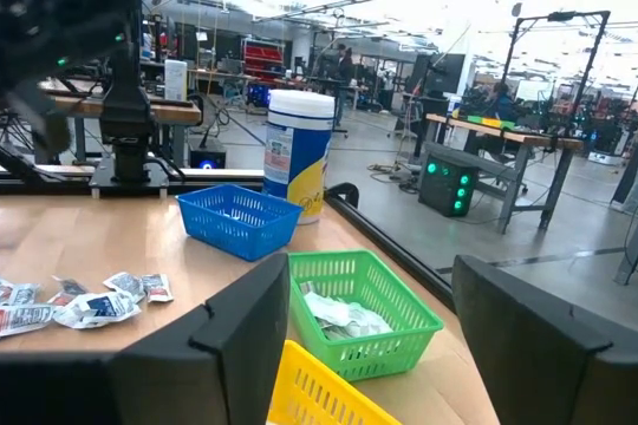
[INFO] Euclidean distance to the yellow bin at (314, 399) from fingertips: 19.5 cm
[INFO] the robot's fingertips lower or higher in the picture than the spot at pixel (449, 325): higher
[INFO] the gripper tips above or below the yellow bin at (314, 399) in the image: above
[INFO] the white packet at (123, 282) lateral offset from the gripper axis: 24.4 cm left
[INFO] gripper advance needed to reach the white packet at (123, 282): 27.8 cm
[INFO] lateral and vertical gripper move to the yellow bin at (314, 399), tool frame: 2.2 cm left; 16.0 cm down
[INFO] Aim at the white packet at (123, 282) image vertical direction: down
